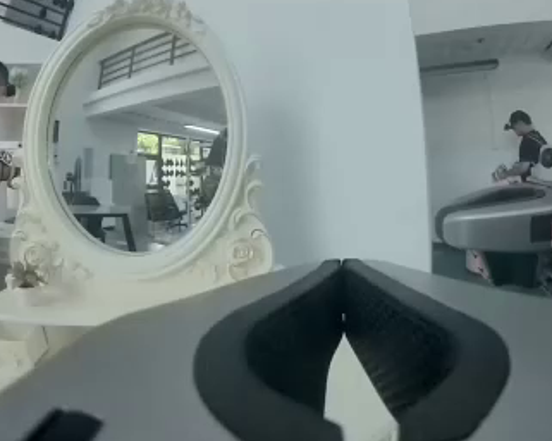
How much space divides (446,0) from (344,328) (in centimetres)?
303.5

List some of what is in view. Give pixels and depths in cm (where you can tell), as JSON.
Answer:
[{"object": "oval mirror", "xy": [133, 138]}, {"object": "plain white panel", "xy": [332, 99], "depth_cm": 79.5}]

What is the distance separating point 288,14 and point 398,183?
79.1 cm

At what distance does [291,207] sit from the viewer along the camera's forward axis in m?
0.942

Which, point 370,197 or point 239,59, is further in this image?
point 239,59

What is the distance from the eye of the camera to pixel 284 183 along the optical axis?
941 millimetres

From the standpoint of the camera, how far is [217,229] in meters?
0.657

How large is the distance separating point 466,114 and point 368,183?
300.3 centimetres

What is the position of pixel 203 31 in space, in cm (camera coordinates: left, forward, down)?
(21.1, 55.6, -46.5)

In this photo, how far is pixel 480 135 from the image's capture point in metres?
2.539

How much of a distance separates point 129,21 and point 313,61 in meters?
0.609

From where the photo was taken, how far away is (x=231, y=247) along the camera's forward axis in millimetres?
668

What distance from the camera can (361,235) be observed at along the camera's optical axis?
0.835m

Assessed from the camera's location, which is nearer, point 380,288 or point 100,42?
point 380,288

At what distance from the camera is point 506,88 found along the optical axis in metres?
2.191

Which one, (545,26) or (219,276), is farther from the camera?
(545,26)

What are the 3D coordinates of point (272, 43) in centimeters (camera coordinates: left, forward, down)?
(4.0, 87.4, -68.5)

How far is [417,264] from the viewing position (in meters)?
0.765
